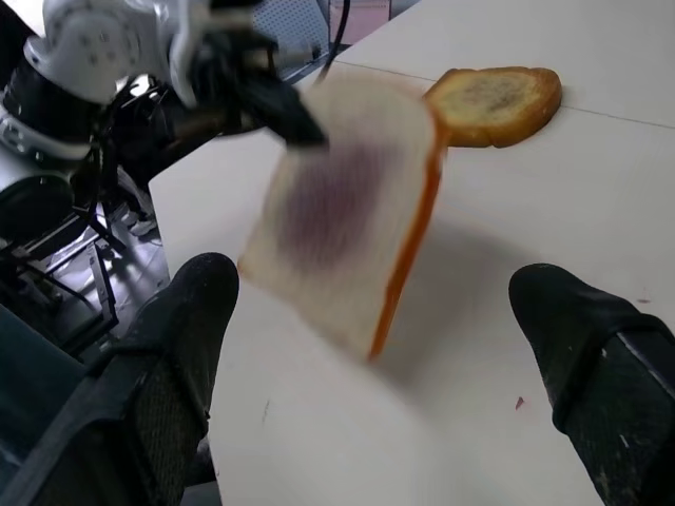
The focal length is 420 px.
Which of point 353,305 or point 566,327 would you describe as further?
point 353,305

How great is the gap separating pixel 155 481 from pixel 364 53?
29.85 inches

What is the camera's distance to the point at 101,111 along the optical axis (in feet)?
0.941

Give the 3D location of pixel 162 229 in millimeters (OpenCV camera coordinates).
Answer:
(-223, -30, 542)

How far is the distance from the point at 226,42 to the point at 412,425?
23.6 cm

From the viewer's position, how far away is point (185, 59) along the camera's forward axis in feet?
0.771

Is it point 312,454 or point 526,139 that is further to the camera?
point 526,139

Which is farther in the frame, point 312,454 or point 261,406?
point 261,406

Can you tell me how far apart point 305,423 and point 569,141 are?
0.973 feet

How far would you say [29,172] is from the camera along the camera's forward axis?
0.945 ft

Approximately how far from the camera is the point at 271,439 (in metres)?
0.258

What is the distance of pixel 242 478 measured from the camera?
0.248m

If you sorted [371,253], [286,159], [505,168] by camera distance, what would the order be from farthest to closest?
[505,168] → [286,159] → [371,253]

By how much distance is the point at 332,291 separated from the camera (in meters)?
0.243

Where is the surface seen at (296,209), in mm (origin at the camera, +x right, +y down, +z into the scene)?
(-23, -27, 262)

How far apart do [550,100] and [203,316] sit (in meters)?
0.379

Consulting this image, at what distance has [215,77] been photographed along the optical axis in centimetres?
23.2

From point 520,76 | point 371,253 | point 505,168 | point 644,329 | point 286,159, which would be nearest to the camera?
point 644,329

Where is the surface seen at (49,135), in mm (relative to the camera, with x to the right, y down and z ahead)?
(-195, -80, 281)

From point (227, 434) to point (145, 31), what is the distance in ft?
0.860

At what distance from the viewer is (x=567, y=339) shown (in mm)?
77

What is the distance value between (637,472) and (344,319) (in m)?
0.181

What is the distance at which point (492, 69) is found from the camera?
1.416 ft
